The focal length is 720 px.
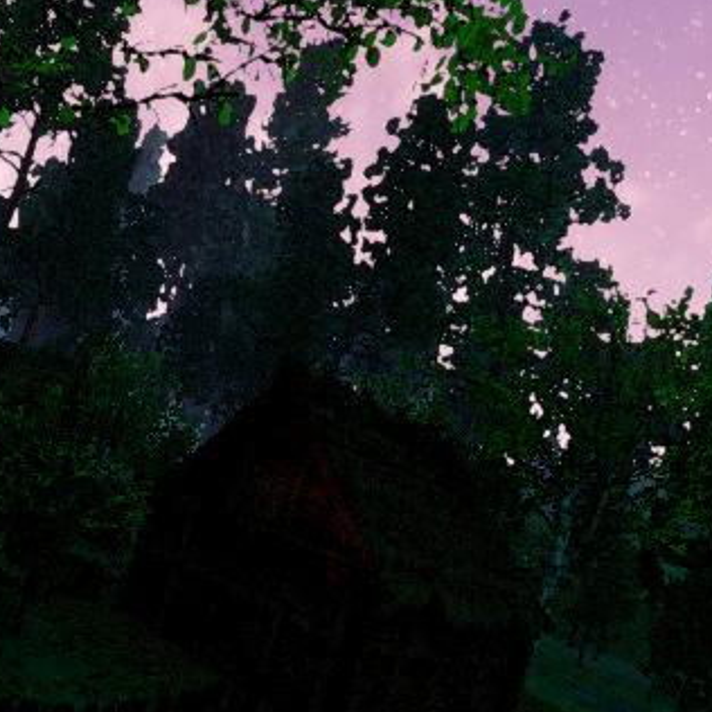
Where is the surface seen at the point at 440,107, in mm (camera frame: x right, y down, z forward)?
(6687, -21997, 69707)

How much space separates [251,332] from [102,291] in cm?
1731

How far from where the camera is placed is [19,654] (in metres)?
13.3

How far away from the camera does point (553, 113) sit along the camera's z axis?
7556cm

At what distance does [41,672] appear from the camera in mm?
12476

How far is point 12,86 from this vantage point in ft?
203

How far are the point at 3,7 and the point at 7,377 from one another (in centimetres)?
4661

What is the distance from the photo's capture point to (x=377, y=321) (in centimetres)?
7377

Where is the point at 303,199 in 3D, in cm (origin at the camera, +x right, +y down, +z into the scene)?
(-597, -1551, 7443)

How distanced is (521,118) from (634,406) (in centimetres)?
5543

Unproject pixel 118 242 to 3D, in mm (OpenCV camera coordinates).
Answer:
(-22971, -10860, 67078)

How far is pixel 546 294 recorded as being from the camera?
2965 inches

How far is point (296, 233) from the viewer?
2885 inches

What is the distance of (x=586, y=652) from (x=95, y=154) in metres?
60.2

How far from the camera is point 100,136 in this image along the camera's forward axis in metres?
71.6

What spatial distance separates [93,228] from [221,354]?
1695cm

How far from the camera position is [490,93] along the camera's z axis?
8.04 metres

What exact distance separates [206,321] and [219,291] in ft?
11.0
